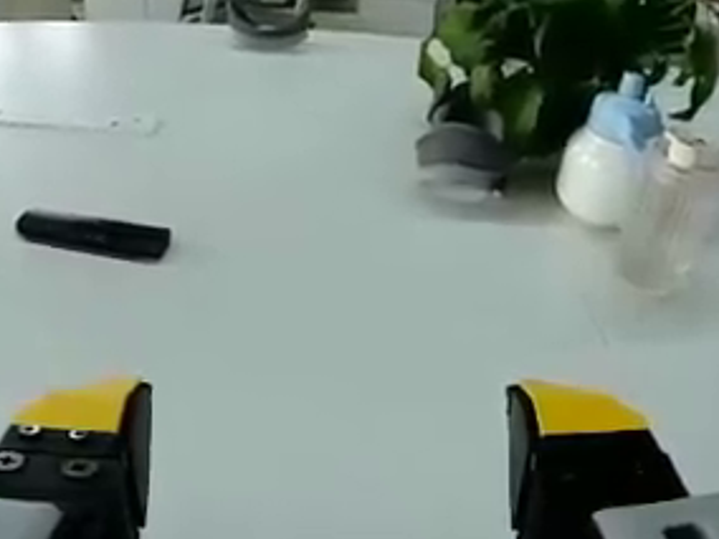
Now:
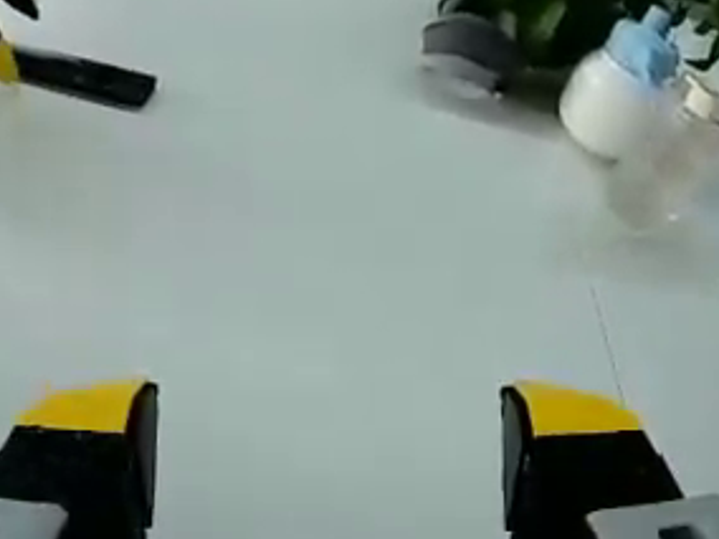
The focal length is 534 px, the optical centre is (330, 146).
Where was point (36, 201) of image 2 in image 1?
[72, 352]
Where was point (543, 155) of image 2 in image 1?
[547, 240]
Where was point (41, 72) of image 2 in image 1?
[61, 233]
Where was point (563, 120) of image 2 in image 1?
[561, 201]
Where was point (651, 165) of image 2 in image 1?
[652, 224]
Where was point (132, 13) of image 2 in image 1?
[141, 170]
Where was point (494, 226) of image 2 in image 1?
[507, 318]
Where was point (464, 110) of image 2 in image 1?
[465, 213]
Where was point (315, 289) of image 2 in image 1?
[340, 404]
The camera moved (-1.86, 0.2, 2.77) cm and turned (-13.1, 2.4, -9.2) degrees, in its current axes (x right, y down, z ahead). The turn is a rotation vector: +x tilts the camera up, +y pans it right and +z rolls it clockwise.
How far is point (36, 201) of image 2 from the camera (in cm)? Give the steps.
Same point in image 1: (72, 352)
Lens distortion: too large to triangulate
Depth by eye: about 31.0 cm
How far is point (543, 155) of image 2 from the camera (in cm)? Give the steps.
Same point in image 1: (547, 240)
Lens distortion: too large to triangulate
Depth by eye: about 48.3 cm
